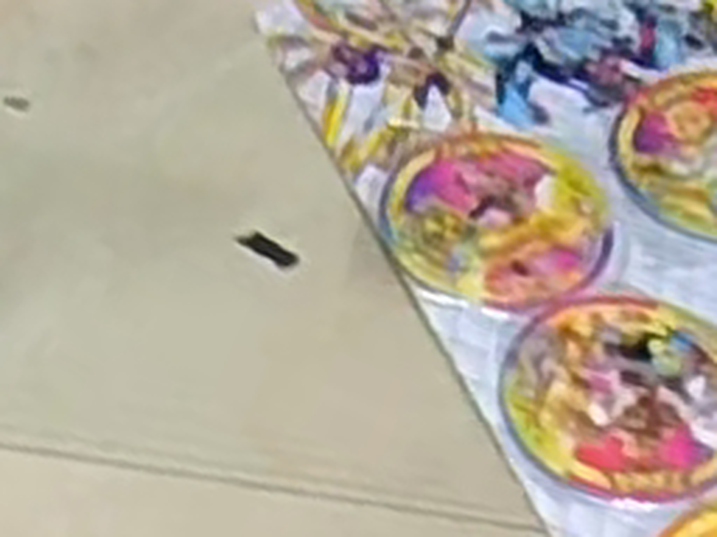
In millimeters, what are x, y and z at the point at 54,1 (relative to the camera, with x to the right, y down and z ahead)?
(-149, -131, 823)

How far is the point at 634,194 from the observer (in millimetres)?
748

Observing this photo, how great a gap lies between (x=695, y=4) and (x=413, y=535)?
327 mm

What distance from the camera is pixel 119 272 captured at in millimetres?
716

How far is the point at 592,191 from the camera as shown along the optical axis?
2.447ft

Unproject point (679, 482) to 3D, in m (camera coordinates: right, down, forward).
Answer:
(0.121, 0.082, 0.649)

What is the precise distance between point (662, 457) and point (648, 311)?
7.1cm

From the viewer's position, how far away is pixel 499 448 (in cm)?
65.7

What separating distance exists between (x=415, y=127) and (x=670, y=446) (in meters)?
0.189

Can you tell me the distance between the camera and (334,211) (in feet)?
2.391

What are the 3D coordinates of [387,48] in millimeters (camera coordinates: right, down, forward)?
(13, -101, 787)

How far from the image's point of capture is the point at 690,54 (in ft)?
2.631

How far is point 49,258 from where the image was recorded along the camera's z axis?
0.716 metres

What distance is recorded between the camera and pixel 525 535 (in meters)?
0.638

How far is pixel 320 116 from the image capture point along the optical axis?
770 mm

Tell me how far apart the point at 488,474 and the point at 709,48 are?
26.2 cm

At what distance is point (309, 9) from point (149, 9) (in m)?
0.083

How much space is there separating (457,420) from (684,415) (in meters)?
0.088
